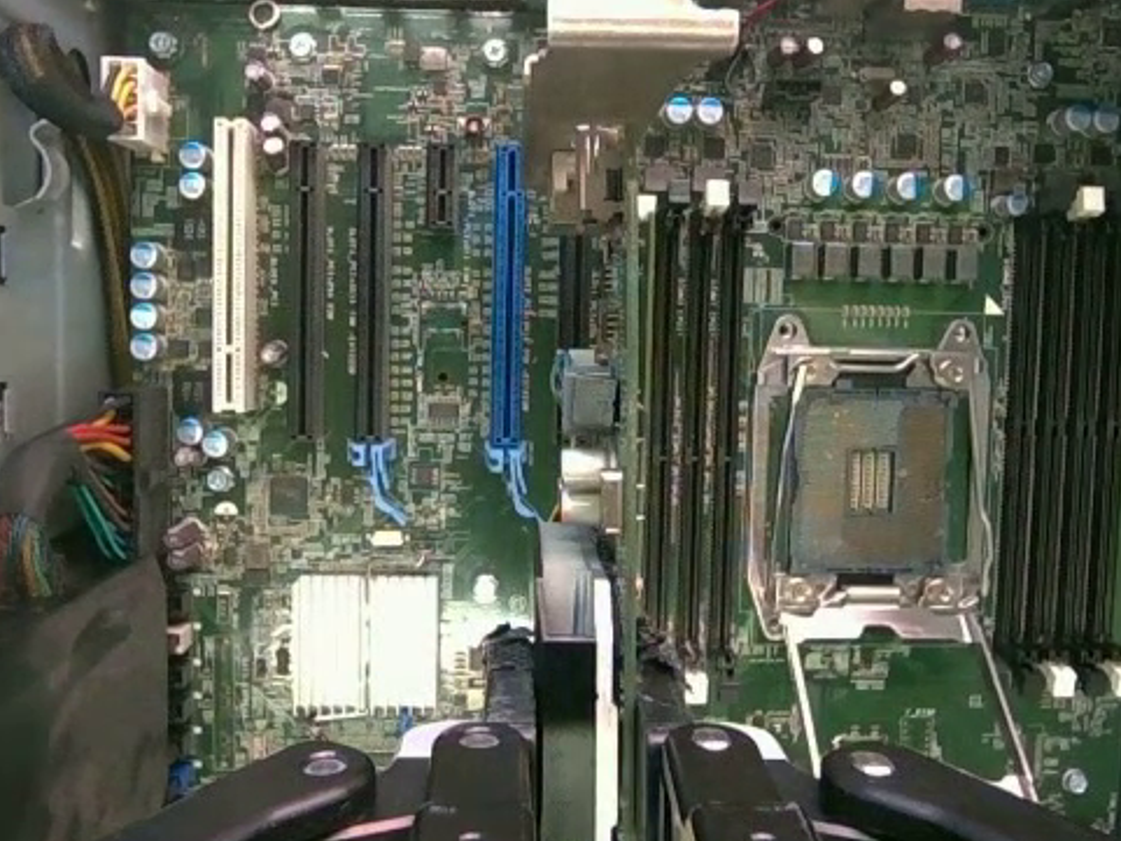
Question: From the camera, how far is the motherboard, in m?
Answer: 0.271 meters

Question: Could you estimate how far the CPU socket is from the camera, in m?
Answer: 0.289 meters

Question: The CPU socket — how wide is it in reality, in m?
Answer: 0.076 meters

